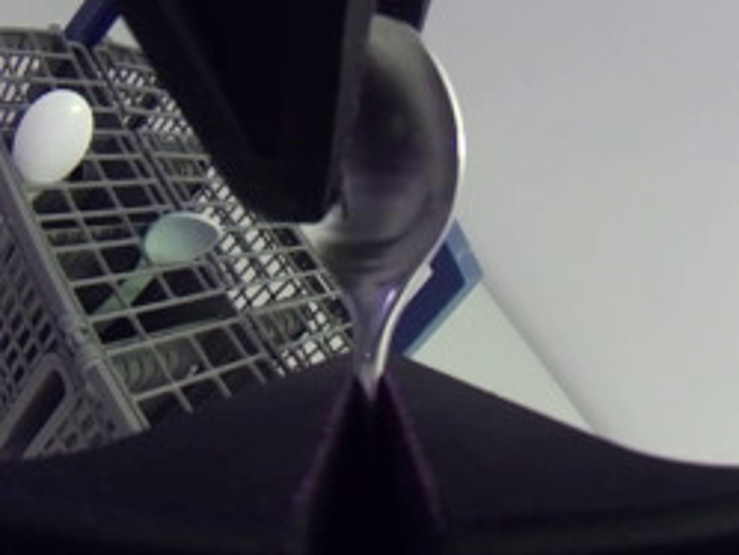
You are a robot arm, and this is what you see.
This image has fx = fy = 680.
The picture puts the metal spoon at (405, 167) at a depth of 92mm.
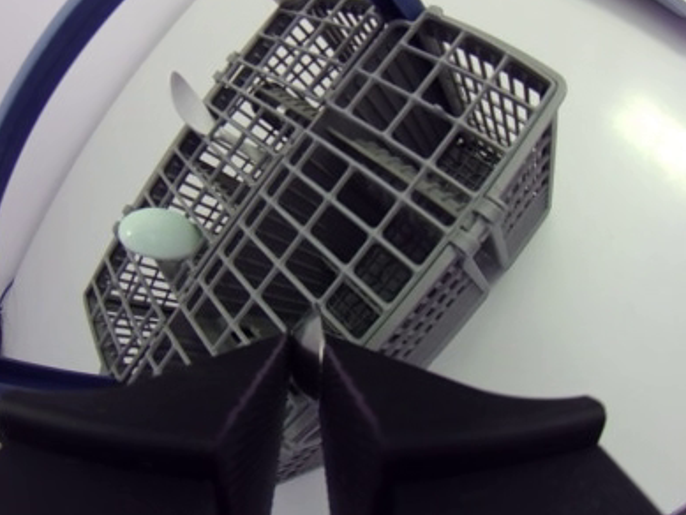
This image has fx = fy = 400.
The picture puts the metal spoon at (193, 99) at a depth of 160mm.
